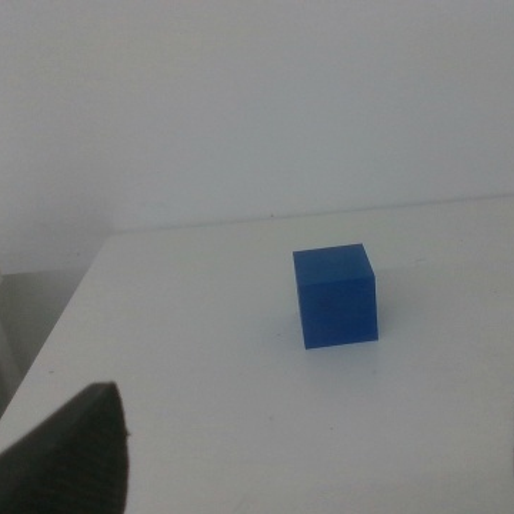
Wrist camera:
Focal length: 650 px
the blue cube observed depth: 41.4 centimeters.
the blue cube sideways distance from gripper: Right by 1.7 centimeters.
